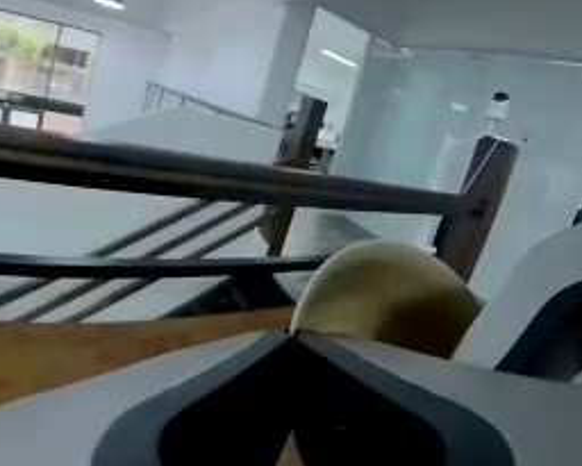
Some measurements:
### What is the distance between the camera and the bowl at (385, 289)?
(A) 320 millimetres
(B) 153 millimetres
(B)

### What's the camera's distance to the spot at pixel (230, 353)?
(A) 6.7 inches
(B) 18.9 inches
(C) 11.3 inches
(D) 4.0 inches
(D)

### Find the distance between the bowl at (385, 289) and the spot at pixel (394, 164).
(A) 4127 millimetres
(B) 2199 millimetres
(A)

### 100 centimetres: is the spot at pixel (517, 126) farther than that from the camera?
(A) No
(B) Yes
(B)

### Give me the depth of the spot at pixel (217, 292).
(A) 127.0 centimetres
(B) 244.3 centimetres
(B)

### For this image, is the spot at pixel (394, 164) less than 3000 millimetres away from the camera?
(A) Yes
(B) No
(B)

